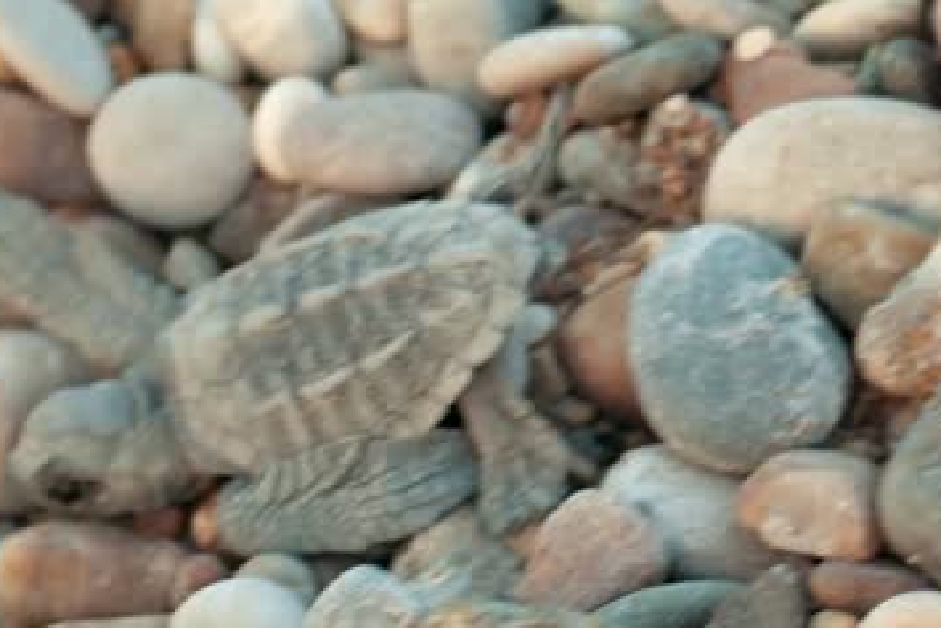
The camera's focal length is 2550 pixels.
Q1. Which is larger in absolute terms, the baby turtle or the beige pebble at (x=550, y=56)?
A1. The baby turtle is the larger one.

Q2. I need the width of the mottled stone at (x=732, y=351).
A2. That'd be about 2.3 cm.

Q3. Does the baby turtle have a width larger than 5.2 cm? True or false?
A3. false

